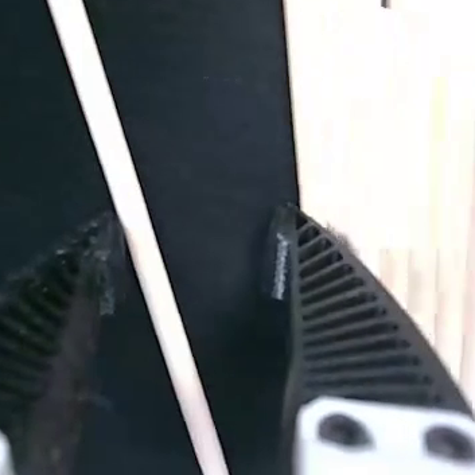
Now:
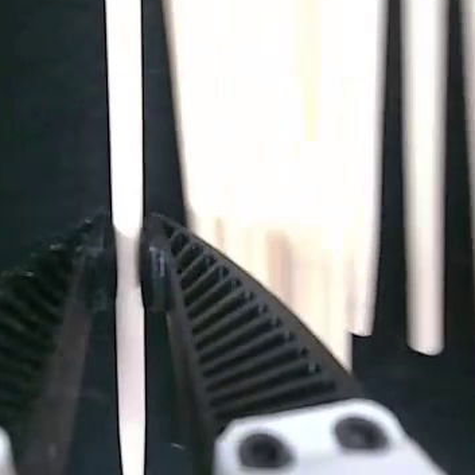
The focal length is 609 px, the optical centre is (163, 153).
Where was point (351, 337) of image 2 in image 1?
hidden
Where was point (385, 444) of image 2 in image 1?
on the gripper
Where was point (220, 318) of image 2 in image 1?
on the gripper
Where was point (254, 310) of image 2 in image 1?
on the gripper
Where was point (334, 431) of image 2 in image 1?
on the gripper
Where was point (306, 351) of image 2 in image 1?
on the gripper
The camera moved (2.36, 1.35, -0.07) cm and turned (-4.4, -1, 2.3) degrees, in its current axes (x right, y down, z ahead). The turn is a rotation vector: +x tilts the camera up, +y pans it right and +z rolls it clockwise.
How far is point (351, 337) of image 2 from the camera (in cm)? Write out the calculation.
Same point in image 1: hidden, so can't triangulate
Depth by eye ≈ 14.3 cm
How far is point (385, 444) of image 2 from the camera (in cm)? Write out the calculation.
Same point in image 1: it moves with the camera, so can't triangulate
Depth by eye ≈ 7.5 cm
